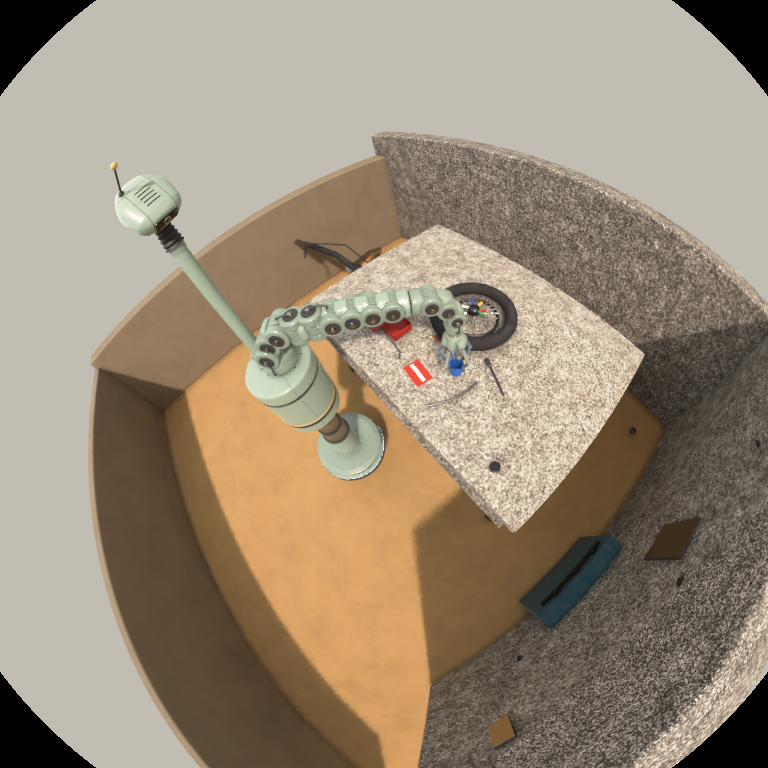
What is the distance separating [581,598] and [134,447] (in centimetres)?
338.9

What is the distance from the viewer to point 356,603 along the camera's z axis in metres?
1.505

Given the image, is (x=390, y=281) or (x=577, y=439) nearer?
(x=577, y=439)

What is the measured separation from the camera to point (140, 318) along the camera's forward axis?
1.944 m

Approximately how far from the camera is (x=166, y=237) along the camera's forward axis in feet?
1.864

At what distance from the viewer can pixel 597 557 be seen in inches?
40.34

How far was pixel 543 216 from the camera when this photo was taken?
1.582 metres

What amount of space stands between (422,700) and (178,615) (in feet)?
5.486

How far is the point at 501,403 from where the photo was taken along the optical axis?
1188 mm

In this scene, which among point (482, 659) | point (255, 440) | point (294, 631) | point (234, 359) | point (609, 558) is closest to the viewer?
point (609, 558)

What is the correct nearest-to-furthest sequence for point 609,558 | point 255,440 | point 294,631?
point 609,558
point 294,631
point 255,440

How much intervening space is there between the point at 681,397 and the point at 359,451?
2389mm

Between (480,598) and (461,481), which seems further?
(480,598)

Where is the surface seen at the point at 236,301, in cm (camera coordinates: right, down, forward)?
(-147.7, -82.6, 256.1)

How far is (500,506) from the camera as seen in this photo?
3.214ft

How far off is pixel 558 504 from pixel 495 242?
211.5cm

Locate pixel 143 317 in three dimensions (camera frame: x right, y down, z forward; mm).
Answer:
(-2206, -610, 1962)

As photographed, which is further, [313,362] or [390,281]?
[390,281]

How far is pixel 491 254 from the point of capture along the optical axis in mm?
1688

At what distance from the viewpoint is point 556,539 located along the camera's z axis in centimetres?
145.7

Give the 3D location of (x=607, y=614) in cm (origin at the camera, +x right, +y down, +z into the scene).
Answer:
(92.4, 95.3, 66.0)

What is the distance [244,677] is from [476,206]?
13.107 ft

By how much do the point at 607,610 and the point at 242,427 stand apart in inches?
111.15
